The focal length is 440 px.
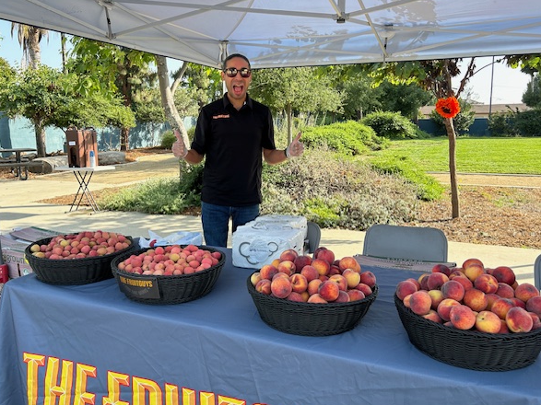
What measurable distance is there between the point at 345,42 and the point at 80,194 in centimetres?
750

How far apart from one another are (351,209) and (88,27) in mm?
4781

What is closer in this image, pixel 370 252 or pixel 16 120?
pixel 370 252

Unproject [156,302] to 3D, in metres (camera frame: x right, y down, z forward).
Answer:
(-0.46, 0.40, 1.79)

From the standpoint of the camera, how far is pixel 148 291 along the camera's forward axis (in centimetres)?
175

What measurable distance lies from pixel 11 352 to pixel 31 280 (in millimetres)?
325

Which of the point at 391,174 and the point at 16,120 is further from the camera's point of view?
the point at 16,120

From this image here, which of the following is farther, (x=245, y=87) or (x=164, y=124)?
(x=164, y=124)

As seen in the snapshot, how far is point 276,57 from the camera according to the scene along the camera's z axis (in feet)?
16.3

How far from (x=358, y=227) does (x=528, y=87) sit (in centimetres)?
4305

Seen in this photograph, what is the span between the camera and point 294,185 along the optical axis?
342 inches

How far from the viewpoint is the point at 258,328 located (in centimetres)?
159

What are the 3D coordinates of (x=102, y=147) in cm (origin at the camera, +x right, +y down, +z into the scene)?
(-895, -293, 2384)

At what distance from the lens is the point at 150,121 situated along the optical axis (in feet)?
90.0

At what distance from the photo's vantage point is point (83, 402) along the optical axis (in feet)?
6.02

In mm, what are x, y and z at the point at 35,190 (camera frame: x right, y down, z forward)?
(-5571, -274, 10625)

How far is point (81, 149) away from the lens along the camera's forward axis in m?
7.23

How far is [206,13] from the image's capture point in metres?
3.76

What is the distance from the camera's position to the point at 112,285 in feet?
6.71

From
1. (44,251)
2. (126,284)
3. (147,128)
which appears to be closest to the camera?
(126,284)

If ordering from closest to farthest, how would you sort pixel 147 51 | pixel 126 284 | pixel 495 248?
pixel 126 284 < pixel 147 51 < pixel 495 248

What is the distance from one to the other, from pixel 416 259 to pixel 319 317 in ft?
5.31

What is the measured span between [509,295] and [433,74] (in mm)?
5703
